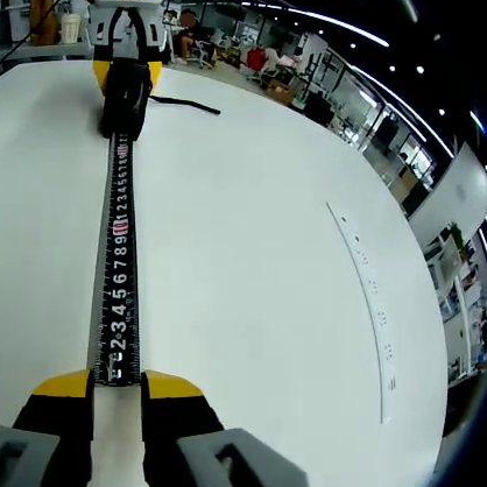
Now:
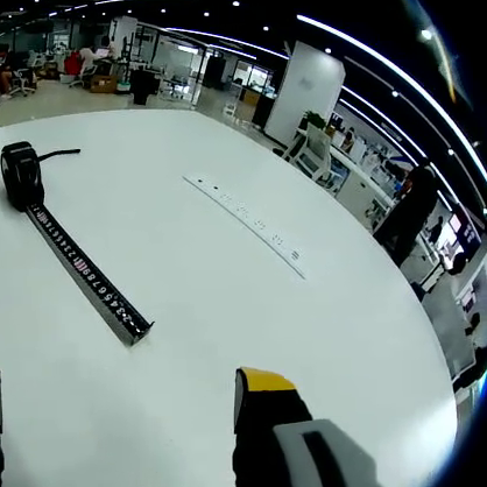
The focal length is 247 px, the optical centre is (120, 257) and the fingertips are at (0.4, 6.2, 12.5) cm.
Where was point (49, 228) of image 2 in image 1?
[120, 165]
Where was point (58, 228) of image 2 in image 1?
[129, 169]
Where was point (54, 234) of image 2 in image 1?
[121, 173]
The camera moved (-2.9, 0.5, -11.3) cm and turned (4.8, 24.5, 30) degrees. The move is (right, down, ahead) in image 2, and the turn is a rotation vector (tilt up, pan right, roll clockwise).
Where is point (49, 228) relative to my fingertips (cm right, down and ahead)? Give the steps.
Same point in image 1: (120, 165)
Lens distortion: small
Corrected for the turn = (120, 165) rotated by (-4.8, -24.5, -30) degrees = (-34, 219)
Parallax in x = -34 - 49 = -83 px
Pixels from centre = -34 - 120 = -154 px
Depth = (focal length * move right - pixels from centre * move ahead) / parallax = (247 * (-2.9) - (-154) * (-11.3)) / (-83) = (-716.3 - 1740.2) / (-83) = -2456.5 / (-83) = 29.6 cm
Right of the camera ≈ -8.8 cm
Down from the camera ≈ -3.5 cm
From the fingertips = (right, down, depth) - fingertips = (-8.8, -3.5, 29.6) - (0.4, 6.2, 12.5) = (-9.2, -9.7, 17.1) cm
Would closing now pinch that exact spot? no
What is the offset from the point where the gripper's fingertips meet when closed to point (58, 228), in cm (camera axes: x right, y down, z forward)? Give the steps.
Same point in image 1: (129, 169)
Lens distortion: small
Corrected for the turn = (129, 169) rotated by (-4.8, -24.5, -30) degrees = (-22, 219)
Parallax in x = -22 - 58 = -80 px
Pixels from centre = -22 - 120 = -142 px
Depth = (focal length * move right - pixels from centre * move ahead) / parallax = (247 * (-2.9) - (-142) * (-11.3)) / (-80) = (-716.3 - 1604.6) / (-80) = -2320.9 / (-80) = 29.0 cm
Right of the camera = (x - centre x) * depth / focal length = (58 - 120) * 29.0 / 247 = -7.3 cm
Down from the camera = (y - centre y) * depth / focal length = (228 - 257) * 29.0 / 247 = -3.4 cm
From the fingertips = (right, down, depth) - fingertips = (-7.3, -3.4, 29.0) - (0.4, 6.2, 12.5) = (-7.7, -9.6, 16.5) cm
Would closing now pinch that exact spot? no
